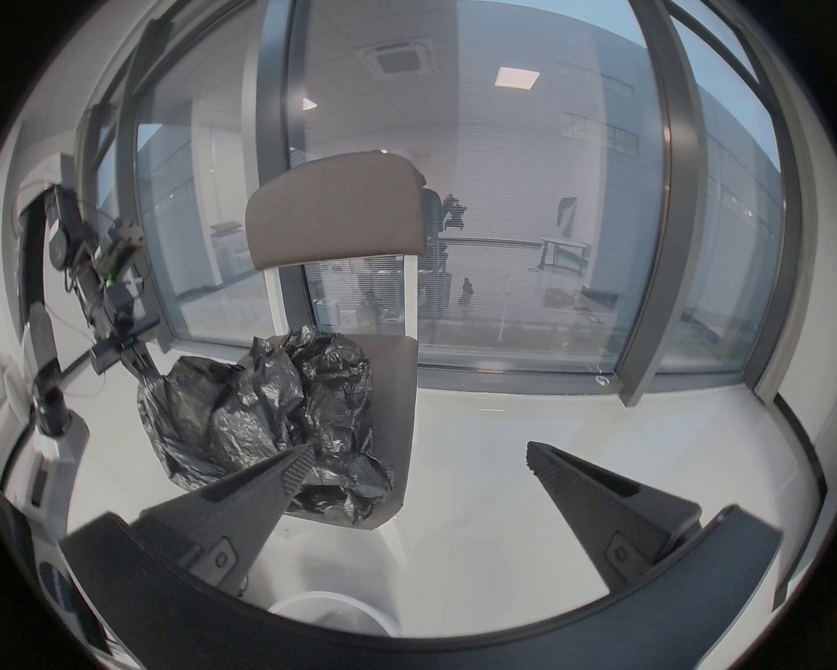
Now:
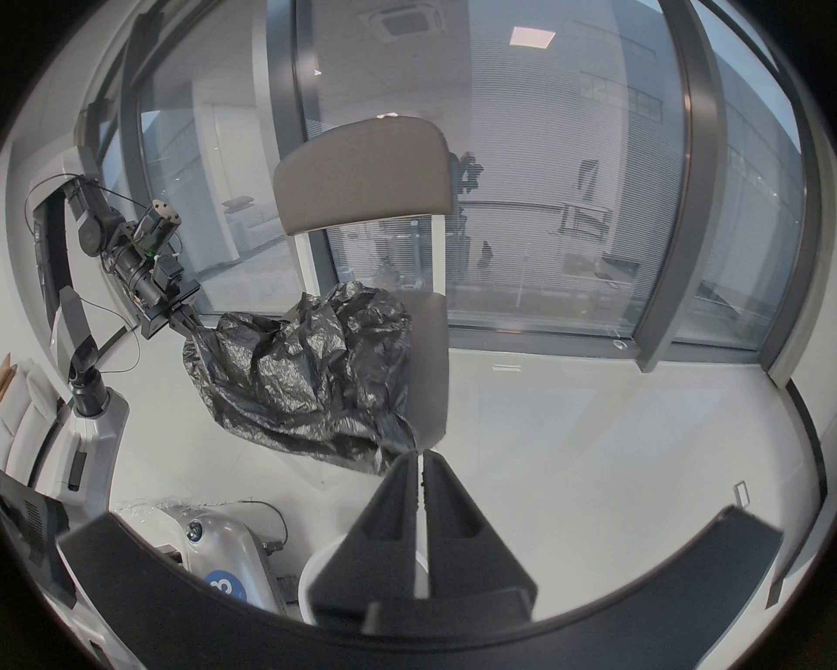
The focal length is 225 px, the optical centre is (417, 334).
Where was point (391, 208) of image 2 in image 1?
[361, 247]
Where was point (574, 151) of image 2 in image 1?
[554, 187]
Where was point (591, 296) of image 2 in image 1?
[571, 328]
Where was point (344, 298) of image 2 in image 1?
[298, 343]
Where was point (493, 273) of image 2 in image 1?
[474, 308]
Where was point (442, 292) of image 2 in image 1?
[413, 334]
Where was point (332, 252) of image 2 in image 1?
[310, 286]
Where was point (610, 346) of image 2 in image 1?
[592, 383]
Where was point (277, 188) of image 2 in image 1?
[251, 221]
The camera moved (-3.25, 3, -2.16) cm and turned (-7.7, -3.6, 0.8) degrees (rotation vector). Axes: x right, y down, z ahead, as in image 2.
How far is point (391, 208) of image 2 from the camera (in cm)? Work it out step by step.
Same point in image 1: (361, 247)
Lens distortion: too large to triangulate
Depth ≈ 41.2 cm
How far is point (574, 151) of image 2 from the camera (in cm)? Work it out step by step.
Same point in image 1: (554, 187)
Lens distortion: too large to triangulate
Depth ≈ 52.5 cm
